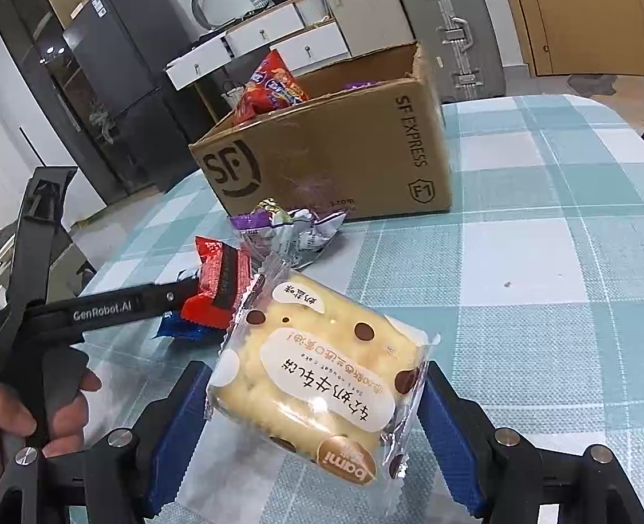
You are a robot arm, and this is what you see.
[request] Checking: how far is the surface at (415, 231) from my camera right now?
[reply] 27.4 centimetres
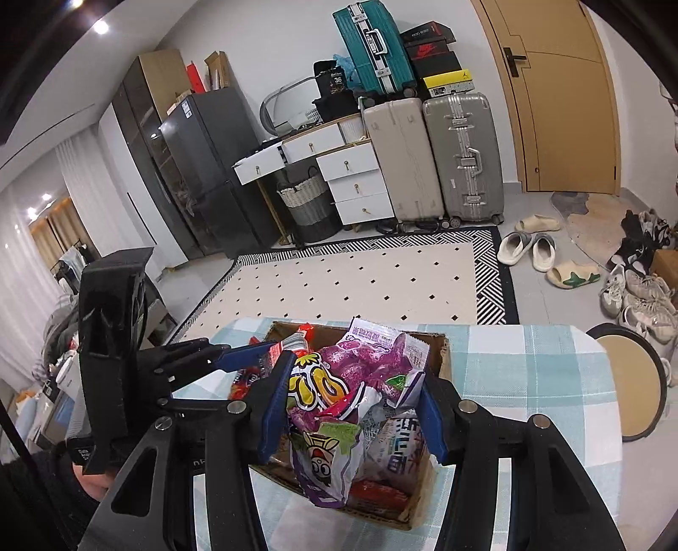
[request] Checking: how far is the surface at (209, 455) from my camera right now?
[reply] 5.2 centimetres
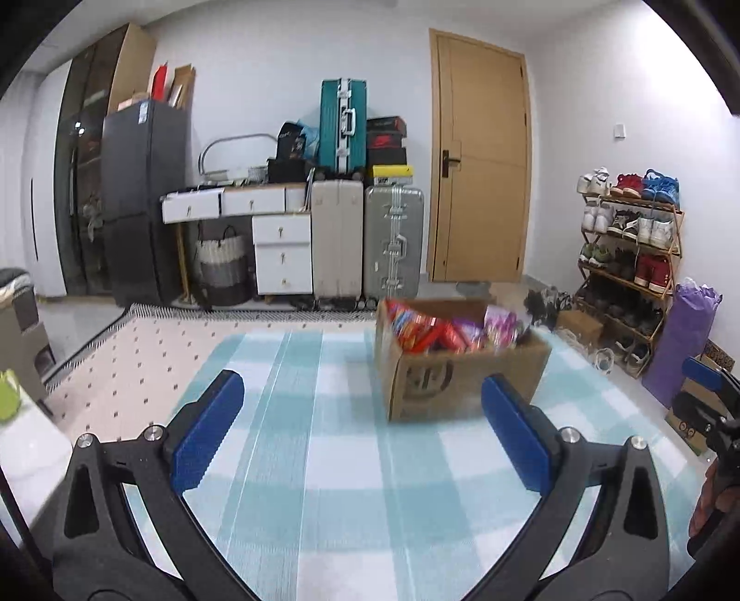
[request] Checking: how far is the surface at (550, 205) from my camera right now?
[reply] 227.2 centimetres
